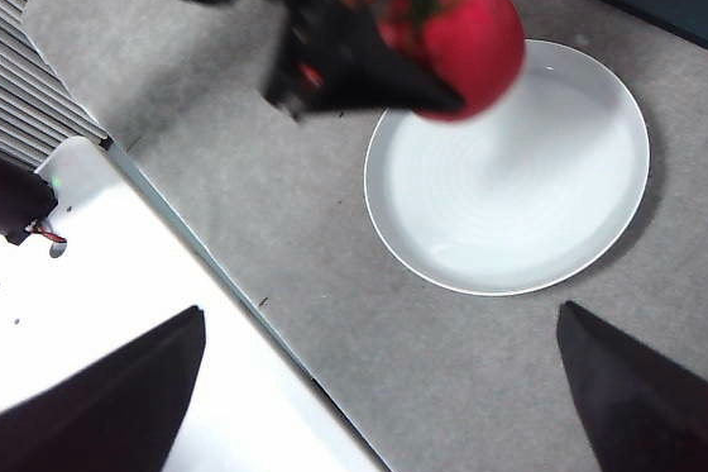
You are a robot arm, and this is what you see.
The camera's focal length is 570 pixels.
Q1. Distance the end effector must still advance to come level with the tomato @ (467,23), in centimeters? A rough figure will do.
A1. 17 centimeters

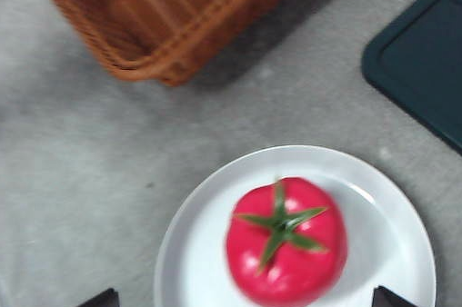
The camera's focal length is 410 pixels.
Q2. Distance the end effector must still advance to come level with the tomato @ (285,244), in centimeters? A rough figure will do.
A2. 11 centimeters

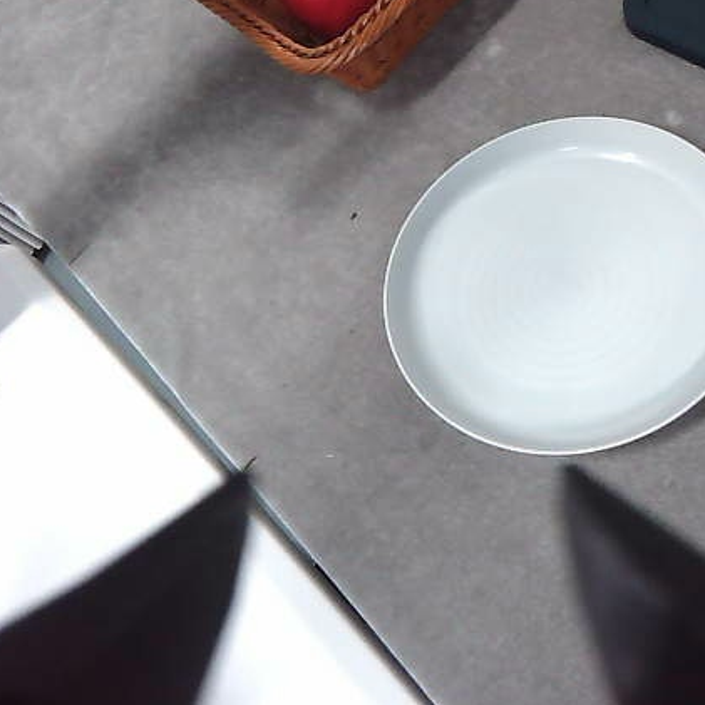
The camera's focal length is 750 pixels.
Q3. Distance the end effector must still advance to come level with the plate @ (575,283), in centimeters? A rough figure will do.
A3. 26 centimeters

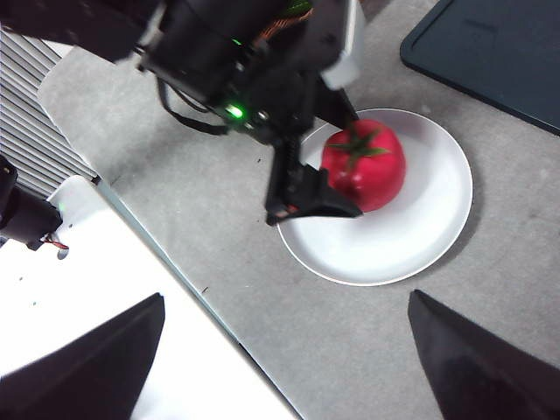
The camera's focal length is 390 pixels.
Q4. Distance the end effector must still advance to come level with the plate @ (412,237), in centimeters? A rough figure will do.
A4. 22 centimeters

